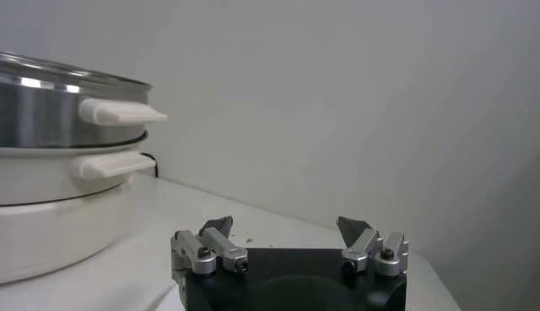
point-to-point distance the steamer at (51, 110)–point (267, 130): 38.9 centimeters
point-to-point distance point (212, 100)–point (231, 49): 11.7 centimeters
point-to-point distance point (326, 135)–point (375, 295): 47.0 centimeters
